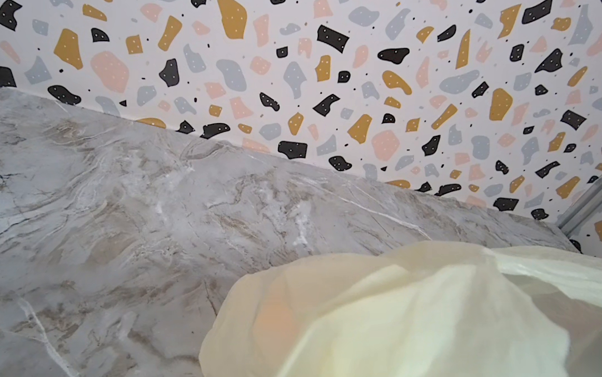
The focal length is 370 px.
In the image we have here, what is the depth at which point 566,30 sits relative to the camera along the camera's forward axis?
2.184 ft

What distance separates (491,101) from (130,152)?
0.621m

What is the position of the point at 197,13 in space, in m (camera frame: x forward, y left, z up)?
(0.539, 0.153, 0.237)

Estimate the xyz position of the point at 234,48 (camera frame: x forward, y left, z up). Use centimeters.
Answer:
(58.0, 10.5, 20.1)

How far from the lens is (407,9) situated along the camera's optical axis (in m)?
0.598

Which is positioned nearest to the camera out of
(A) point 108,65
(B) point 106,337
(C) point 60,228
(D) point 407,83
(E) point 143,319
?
(B) point 106,337

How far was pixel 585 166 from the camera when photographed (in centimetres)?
84.4

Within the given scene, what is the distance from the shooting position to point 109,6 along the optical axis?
509 mm

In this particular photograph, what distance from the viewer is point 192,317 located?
1.216 ft

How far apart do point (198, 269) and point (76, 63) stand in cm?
36.8

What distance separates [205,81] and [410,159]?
41.6 centimetres

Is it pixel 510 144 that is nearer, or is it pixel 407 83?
pixel 407 83

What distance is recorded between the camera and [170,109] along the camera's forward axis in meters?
0.614

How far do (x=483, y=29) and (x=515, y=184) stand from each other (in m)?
0.342

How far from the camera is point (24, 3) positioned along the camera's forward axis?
1.583 feet

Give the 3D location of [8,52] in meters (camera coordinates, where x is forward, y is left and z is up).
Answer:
(0.511, 0.431, 0.188)

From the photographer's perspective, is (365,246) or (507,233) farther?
(507,233)

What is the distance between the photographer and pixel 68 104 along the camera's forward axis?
542mm

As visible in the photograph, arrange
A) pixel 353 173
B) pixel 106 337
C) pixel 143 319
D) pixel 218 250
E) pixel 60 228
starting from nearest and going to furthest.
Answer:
pixel 106 337
pixel 143 319
pixel 60 228
pixel 218 250
pixel 353 173

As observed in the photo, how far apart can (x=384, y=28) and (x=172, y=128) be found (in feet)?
1.237

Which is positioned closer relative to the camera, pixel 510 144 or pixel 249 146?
pixel 249 146

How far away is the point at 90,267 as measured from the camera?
0.363 m

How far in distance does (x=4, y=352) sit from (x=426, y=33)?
2.172 feet
